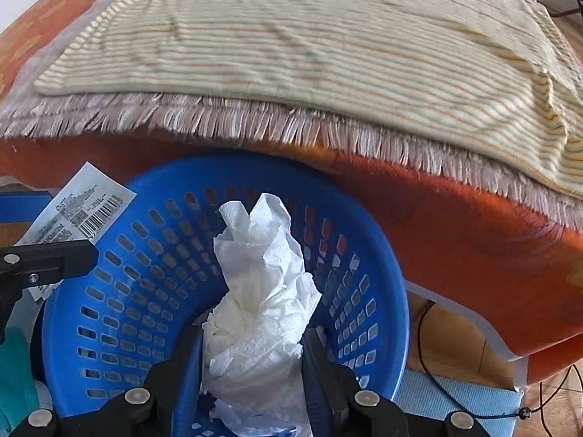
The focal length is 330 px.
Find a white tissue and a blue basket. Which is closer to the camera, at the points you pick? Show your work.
White tissue: pixel (253, 331), depth ~ 10.8 cm
Blue basket: pixel (114, 322), depth ~ 28.9 cm
Depths: 10.8 < 28.9
Answer: white tissue
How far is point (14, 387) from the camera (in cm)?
30.9
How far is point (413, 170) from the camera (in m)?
0.16
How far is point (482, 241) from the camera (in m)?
0.17
